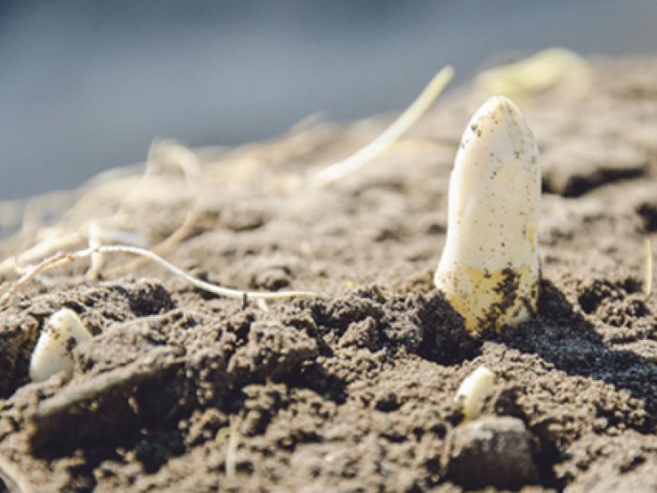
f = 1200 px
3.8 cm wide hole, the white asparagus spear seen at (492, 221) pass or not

yes

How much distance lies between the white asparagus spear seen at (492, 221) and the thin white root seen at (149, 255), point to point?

6.8 cm

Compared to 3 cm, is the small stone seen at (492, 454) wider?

no

